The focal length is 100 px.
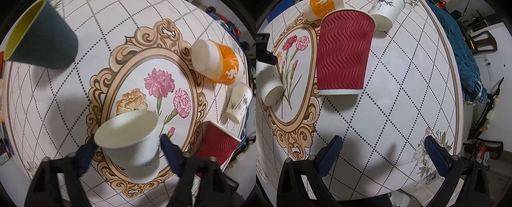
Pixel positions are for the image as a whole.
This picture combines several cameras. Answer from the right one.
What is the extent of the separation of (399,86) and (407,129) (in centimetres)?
8.7

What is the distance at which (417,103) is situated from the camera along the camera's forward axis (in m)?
0.194

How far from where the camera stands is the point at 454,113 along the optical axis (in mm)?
231

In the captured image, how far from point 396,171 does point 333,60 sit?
9.42 inches

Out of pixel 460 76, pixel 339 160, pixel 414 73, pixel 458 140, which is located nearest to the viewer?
pixel 339 160

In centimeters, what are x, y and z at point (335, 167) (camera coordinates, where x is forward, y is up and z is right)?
(15.6, -12.0, -9.7)

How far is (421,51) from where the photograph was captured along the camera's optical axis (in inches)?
7.60

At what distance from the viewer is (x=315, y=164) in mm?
57

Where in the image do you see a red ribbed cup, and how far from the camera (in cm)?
[345,53], 9.2 cm

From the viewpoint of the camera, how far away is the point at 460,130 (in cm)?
24.5

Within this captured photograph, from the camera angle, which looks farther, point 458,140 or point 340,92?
point 458,140

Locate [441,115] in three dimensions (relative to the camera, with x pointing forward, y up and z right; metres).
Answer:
(0.215, -0.017, 0.147)

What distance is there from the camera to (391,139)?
183 mm

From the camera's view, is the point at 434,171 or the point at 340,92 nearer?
the point at 340,92

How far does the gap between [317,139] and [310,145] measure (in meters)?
0.024

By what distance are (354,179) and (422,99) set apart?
0.232 m

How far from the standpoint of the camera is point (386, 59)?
17.3 centimetres

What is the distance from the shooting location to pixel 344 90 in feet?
0.334
